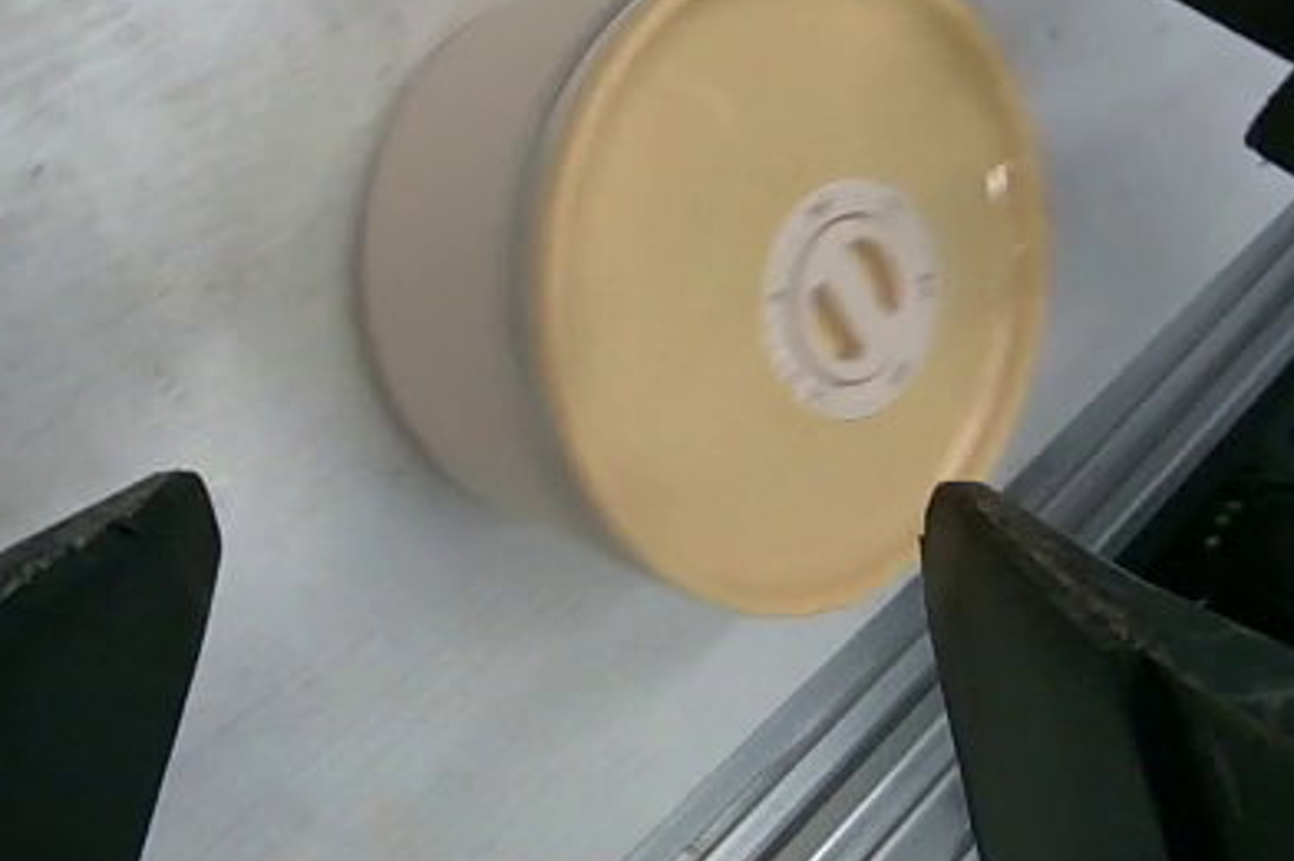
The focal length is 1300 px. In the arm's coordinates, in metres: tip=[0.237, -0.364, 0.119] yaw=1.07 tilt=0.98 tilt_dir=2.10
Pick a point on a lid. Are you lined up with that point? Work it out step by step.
Lid: at (790, 232)
Spot straight below the gripper: (222, 407)
Gap right in the image: about 0.072 m
Gap up in the image: about 0.033 m
Image right, in the arm's axes = (cos(yaw), sin(yaw)) = (cos(1.07), sin(1.07)) = (0.480, 0.877)
Image up, in the arm's axes = (-sin(yaw), cos(yaw)) = (-0.877, 0.480)
Move = gap right * image right + gap up * image up = 0.072 * (0.480, 0.877) + 0.033 * (-0.877, 0.480) = (0.006, 0.079) m
Goal = tip + move = (0.237, -0.364) + (0.006, 0.079) = (0.243, -0.285) m
Length of the move = sqrt(0.006^2 + 0.079^2) = 0.079 m
Lined up (within 0.02 m)? 0.079 >= 0.02, so no
